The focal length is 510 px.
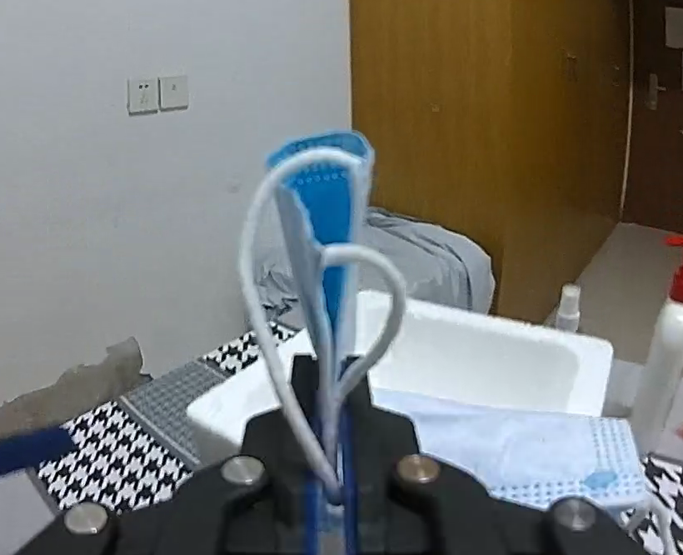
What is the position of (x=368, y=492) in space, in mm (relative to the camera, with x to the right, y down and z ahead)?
(5, 36, 81)

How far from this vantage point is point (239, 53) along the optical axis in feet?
4.269

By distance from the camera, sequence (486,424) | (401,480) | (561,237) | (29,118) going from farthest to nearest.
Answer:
(561,237), (29,118), (486,424), (401,480)

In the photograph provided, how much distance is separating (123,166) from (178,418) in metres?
0.857

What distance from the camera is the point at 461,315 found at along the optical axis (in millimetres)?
330

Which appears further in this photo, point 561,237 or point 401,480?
point 561,237

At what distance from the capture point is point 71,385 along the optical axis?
1156 millimetres

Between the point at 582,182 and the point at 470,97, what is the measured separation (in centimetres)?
114.9

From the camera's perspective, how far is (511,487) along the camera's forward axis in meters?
0.135

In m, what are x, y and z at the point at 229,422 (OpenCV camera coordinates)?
(-0.052, 0.068, 0.228)

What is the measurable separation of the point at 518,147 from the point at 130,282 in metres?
1.187

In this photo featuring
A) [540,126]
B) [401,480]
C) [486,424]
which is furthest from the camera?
[540,126]

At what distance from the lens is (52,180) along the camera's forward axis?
1.005m

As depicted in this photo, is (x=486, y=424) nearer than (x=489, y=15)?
Yes

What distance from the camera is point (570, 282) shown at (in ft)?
8.136

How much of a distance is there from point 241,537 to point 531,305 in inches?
80.13

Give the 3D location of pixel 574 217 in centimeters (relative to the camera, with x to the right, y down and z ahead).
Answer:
(110.6, -26.6, 223.4)

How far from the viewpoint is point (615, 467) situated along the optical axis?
136 millimetres

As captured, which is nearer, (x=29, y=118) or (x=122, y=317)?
(x=29, y=118)

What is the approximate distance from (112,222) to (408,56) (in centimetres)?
103.5

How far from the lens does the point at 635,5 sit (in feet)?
9.421

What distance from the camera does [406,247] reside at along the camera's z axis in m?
1.531

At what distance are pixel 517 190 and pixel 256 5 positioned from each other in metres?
0.978
